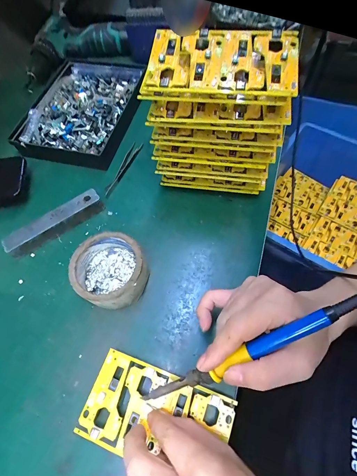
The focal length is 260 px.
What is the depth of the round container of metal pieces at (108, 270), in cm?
32.2
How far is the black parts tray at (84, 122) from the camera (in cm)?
47.1
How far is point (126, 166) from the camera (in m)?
0.419
